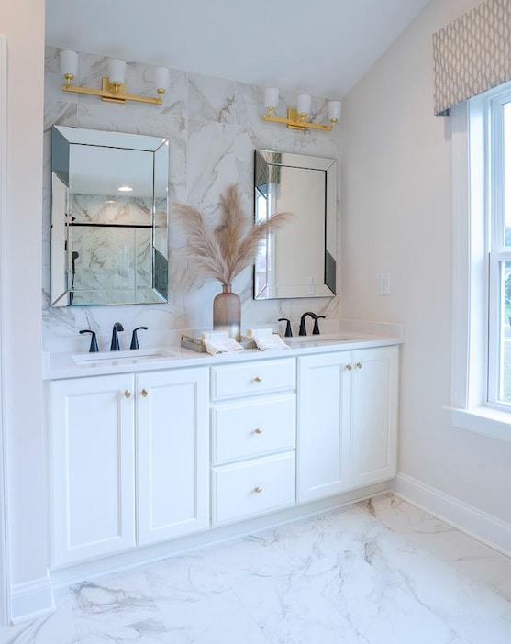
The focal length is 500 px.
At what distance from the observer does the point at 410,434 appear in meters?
2.70

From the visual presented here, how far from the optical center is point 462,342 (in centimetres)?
237

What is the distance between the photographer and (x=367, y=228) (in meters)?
2.94

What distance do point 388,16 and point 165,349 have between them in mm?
2017

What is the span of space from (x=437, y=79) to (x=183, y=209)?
1.33 metres

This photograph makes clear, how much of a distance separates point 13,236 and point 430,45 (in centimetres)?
215

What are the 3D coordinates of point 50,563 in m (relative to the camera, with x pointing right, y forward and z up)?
(-0.77, 1.81, -0.91)

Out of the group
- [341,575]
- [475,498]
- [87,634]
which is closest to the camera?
[87,634]

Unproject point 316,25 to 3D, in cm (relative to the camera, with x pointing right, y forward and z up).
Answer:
(31, 255, 149)

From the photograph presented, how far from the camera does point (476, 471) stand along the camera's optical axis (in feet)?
7.63

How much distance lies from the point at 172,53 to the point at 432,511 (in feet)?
8.69

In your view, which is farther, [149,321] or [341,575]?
[149,321]

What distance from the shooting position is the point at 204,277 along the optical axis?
267 centimetres

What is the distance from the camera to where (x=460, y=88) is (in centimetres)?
225

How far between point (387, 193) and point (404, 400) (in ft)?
3.77

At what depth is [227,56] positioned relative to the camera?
2.59 metres

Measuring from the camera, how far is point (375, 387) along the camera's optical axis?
8.70 ft

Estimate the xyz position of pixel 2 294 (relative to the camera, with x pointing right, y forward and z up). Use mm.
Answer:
(-845, 1637, 90)

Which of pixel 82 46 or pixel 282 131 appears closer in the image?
pixel 82 46

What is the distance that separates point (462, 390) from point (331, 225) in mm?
1269

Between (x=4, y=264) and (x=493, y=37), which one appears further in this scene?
(x=493, y=37)

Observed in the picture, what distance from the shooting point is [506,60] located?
205 centimetres

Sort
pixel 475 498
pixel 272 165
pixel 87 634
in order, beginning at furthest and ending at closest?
pixel 272 165 → pixel 475 498 → pixel 87 634
